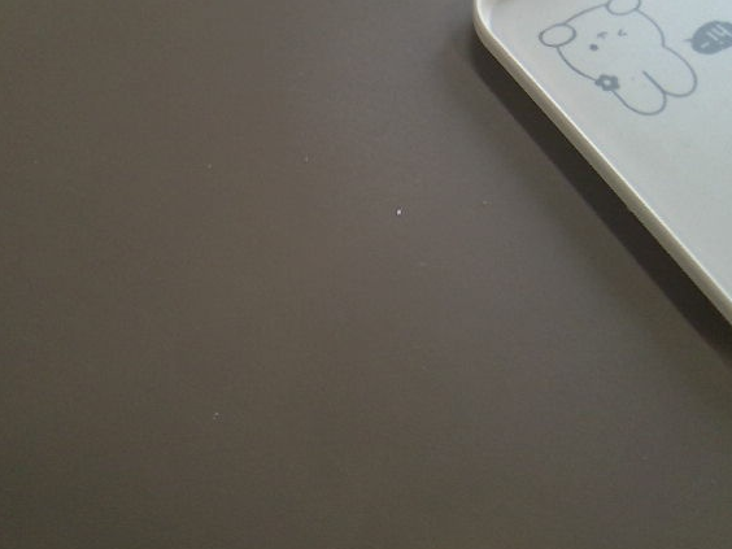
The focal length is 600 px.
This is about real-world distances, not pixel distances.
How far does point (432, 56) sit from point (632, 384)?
0.536ft

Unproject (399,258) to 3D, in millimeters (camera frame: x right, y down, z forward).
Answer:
(13, -6, 235)

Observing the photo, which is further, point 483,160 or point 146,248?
point 483,160

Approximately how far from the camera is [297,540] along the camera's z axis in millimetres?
195

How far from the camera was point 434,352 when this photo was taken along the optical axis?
0.726 feet

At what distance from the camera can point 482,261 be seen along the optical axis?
23.6cm

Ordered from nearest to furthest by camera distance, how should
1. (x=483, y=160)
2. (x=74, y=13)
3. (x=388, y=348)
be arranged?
1. (x=388, y=348)
2. (x=483, y=160)
3. (x=74, y=13)

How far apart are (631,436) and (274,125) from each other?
18.3cm

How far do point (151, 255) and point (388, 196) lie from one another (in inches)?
3.80

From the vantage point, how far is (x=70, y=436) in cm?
20.3

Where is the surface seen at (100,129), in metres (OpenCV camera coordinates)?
(-0.112, -0.062, 0.252)

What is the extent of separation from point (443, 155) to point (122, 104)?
0.140 metres

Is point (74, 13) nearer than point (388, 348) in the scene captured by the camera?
No

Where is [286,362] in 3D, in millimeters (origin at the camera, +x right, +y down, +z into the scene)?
(-29, 32, 217)

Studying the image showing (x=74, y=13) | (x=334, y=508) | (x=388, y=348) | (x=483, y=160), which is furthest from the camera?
(x=74, y=13)

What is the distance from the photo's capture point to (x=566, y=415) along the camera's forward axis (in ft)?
0.705

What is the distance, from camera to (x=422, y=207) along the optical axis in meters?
0.245

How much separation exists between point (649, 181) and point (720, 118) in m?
0.050

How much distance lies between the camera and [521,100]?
0.878 ft

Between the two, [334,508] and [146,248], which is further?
[146,248]

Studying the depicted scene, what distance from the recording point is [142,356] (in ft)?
0.707

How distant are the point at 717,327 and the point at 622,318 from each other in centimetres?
3.6

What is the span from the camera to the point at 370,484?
203 millimetres
